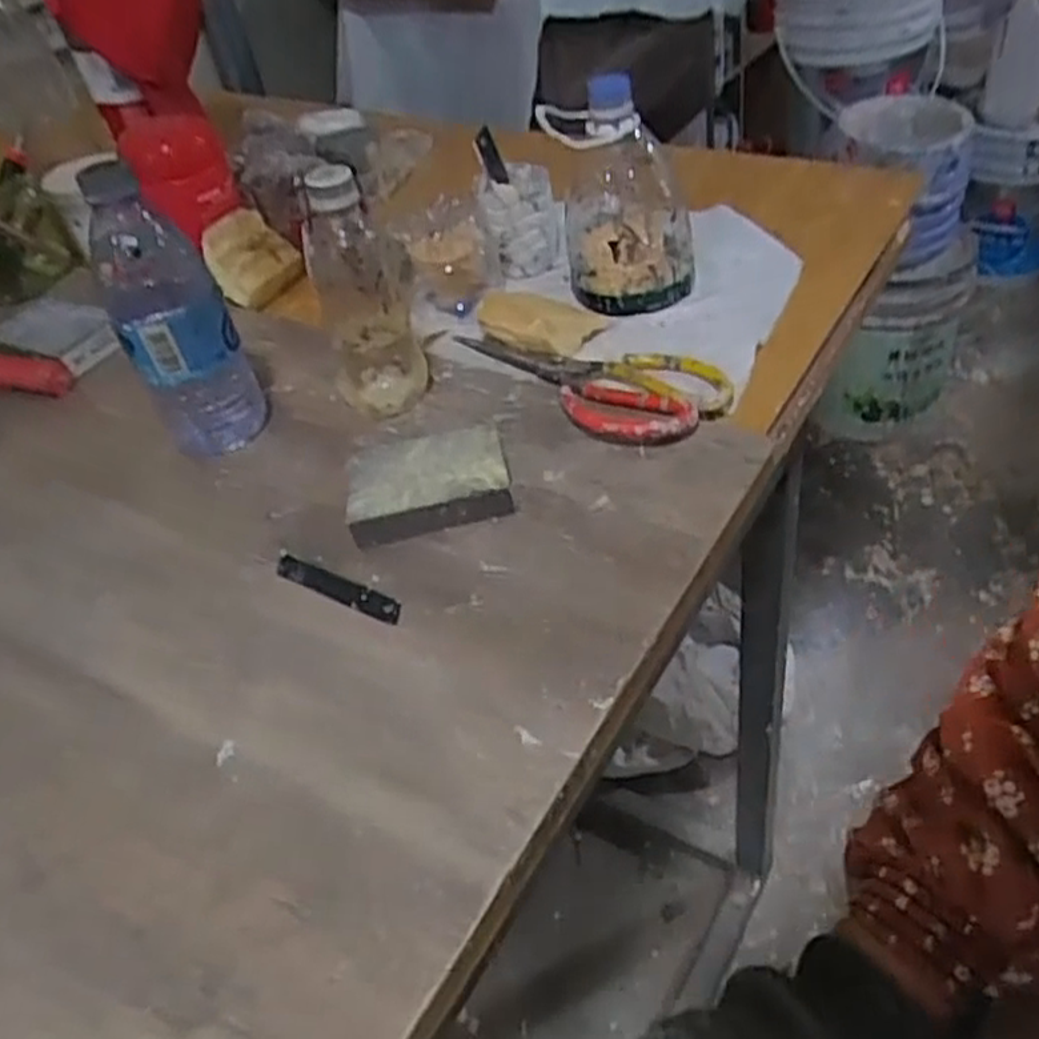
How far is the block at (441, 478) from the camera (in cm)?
58.2
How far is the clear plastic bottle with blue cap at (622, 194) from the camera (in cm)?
73.6
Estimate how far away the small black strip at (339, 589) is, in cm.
53.7
